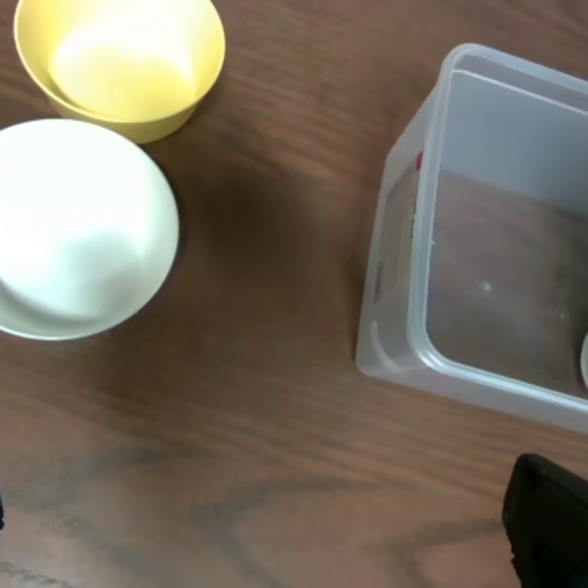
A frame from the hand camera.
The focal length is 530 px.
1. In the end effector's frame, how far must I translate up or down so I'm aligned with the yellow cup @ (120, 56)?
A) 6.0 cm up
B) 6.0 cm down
A)
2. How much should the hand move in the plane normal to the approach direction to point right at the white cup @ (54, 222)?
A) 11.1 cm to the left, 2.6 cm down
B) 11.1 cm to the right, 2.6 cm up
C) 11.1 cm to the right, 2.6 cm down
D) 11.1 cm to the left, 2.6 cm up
A)
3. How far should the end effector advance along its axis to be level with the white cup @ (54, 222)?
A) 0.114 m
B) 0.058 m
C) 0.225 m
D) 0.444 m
C)
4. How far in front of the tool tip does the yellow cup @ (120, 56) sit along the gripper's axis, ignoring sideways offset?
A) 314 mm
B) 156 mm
A)
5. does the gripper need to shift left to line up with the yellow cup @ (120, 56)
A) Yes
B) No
A)
